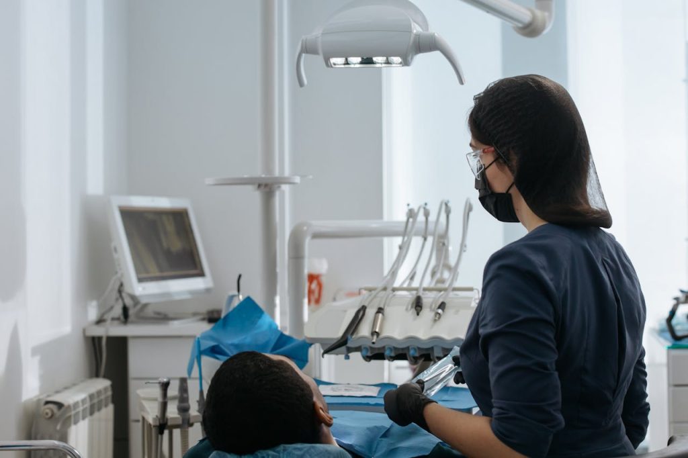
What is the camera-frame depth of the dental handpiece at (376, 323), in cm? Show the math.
Edge pixels: (381, 306), (373, 343)
Actual size parallel to the image plane ≈ 8.7 cm
Size in the image = √((381 − 373)² + (343 − 306)²) = 38 px
Focal length ≈ 820 px
Depth = focal length × actual size ÷ size in the image = 820 × 8.7 ÷ 38 = 187.7 cm
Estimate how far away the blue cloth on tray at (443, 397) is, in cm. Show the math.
Edge pixels: (324, 396), (474, 400)
Actual size parallel to the image plane ≈ 33.4 cm
Size in the image = √((474 − 324)² + (400 − 396)²) = 150 px
Depth = focal length × actual size ÷ size in the image = 820 × 33.4 ÷ 150 = 182.6 cm
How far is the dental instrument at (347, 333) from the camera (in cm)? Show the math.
Edge pixels: (365, 305), (323, 356)
Actual size parallel to the image plane ≈ 14.9 cm
Size in the image = √((365 − 323)² + (356 − 305)²) = 66 px
Depth = focal length × actual size ÷ size in the image = 820 × 14.9 ÷ 66 = 185.1 cm
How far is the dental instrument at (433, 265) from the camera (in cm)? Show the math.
Edge pixels: (448, 202), (417, 316)
Actual size parallel to the image plane ≈ 31.5 cm
Size in the image = √((448 − 417)² + (316 − 202)²) = 118 px
Depth = focal length × actual size ÷ size in the image = 820 × 31.5 ÷ 118 = 218.9 cm
